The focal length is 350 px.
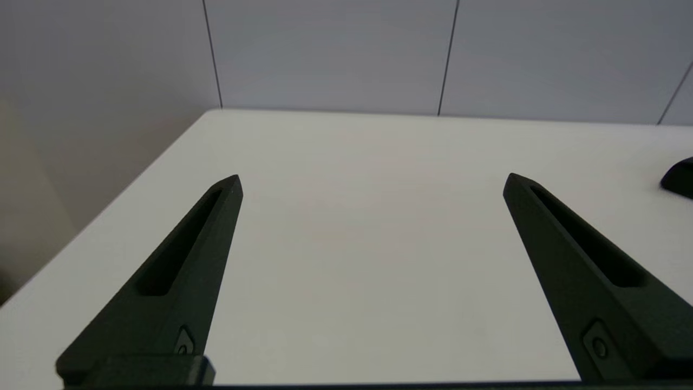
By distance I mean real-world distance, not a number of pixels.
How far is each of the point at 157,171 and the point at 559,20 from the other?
64.9 centimetres

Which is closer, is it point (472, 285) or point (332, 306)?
point (332, 306)

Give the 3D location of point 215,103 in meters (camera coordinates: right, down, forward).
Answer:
(-0.256, -0.182, 0.656)

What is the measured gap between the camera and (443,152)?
525 millimetres

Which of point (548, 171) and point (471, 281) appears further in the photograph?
point (548, 171)

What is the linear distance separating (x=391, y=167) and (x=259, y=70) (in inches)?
12.53

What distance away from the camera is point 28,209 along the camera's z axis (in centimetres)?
81.0

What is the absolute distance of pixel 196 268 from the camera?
81mm

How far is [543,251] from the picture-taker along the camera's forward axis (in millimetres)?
100

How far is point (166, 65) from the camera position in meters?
0.618

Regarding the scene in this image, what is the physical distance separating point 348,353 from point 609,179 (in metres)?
0.439

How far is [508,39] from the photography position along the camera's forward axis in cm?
57.8

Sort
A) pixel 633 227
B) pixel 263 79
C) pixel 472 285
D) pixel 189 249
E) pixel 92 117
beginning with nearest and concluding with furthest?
pixel 189 249 < pixel 472 285 < pixel 633 227 < pixel 263 79 < pixel 92 117

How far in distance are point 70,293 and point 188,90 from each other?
0.456 meters

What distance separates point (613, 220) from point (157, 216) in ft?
1.665

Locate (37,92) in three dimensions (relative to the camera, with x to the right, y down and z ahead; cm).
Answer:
(-59.4, -20.3, 65.3)

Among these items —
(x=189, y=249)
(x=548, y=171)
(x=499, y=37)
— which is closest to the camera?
(x=189, y=249)

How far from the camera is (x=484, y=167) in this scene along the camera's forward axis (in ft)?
1.603

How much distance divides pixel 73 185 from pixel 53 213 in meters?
0.116

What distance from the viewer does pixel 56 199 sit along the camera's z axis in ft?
2.587

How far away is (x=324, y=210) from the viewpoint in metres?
0.394

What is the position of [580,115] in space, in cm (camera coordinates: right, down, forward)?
(42.4, -15.6, 64.2)

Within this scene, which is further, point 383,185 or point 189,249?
point 383,185
